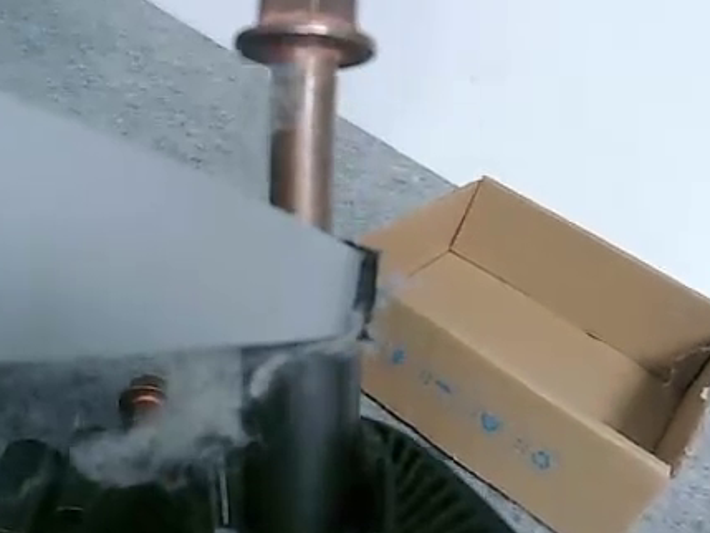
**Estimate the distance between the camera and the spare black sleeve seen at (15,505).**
About 21.3 cm.

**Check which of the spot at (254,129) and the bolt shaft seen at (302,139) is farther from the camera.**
The spot at (254,129).

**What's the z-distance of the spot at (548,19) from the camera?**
About 46.9 cm.

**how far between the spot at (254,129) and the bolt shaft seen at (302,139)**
About 40.4 cm.

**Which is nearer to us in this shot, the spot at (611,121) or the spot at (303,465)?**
The spot at (303,465).

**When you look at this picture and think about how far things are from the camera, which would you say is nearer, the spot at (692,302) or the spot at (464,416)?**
The spot at (464,416).

